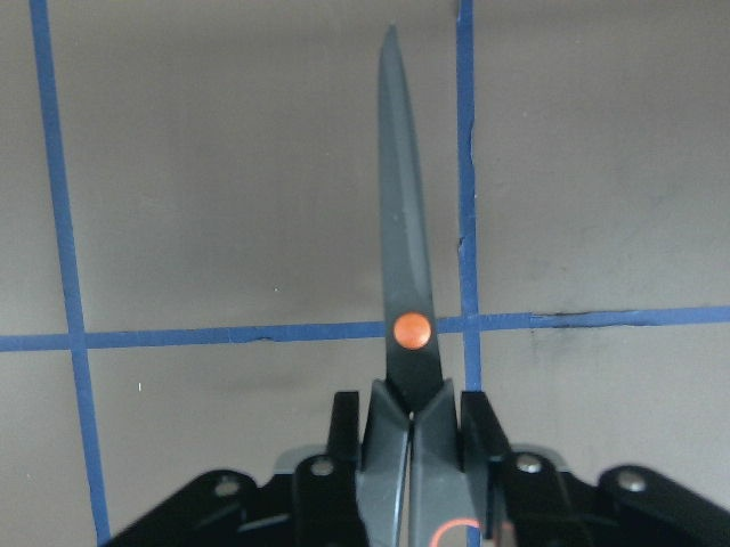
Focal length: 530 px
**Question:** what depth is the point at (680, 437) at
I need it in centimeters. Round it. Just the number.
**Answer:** 33

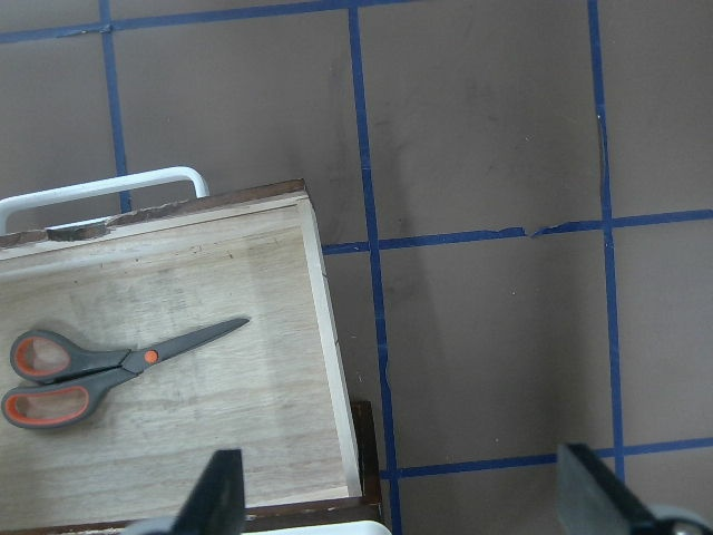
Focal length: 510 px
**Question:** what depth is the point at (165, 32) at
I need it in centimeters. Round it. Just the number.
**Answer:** 50

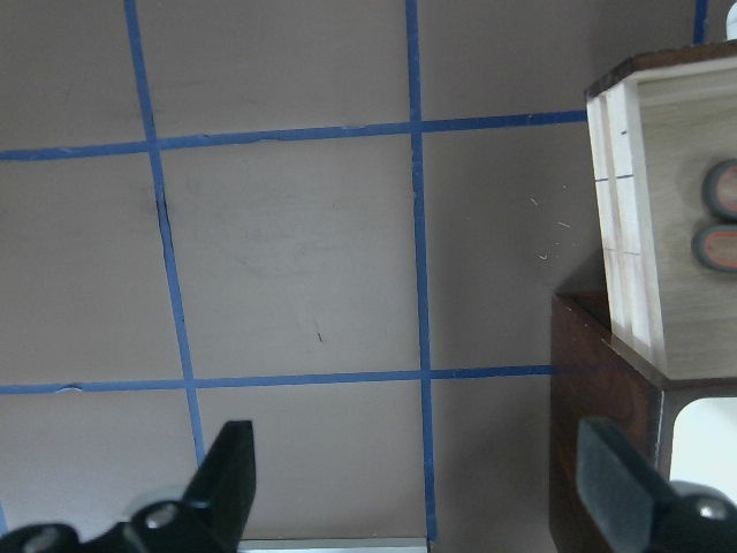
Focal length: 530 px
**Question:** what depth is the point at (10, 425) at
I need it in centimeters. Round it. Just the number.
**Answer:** 56

